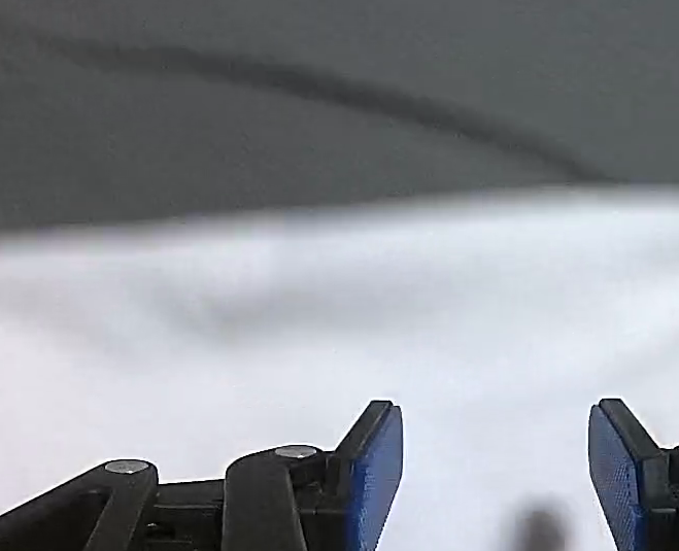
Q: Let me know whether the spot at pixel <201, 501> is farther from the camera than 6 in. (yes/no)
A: No
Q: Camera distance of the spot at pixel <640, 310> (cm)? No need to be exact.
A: The depth is 23 cm.
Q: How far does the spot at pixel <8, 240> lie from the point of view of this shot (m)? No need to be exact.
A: The spot at pixel <8, 240> sits about 0.21 m away.
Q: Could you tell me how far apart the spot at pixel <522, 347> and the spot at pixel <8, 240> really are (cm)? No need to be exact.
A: About 15 cm apart.
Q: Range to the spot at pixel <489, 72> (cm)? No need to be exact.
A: I'd say 33 cm.
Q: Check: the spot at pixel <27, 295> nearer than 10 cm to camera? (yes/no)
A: No
